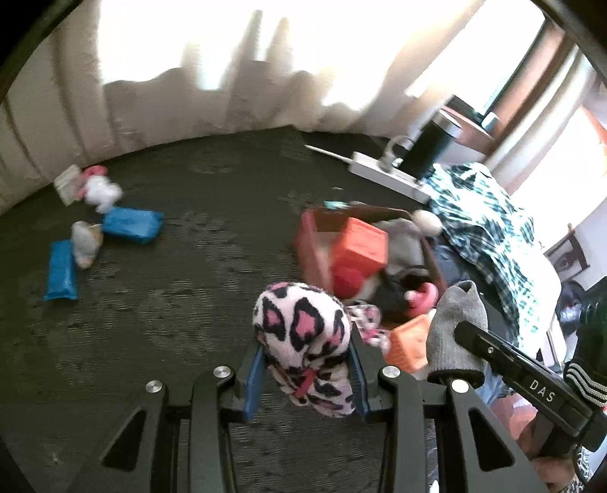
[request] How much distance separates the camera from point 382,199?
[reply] 0.417 meters
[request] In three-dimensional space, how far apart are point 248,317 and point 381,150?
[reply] 0.514 meters
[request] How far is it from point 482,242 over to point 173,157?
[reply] 0.616 meters
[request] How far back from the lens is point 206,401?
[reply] 0.061 meters
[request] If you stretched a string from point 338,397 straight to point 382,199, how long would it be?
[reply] 0.393 meters
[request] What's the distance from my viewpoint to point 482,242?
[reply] 0.386 meters
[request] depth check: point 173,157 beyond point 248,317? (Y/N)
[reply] Y
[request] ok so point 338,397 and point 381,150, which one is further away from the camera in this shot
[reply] point 381,150
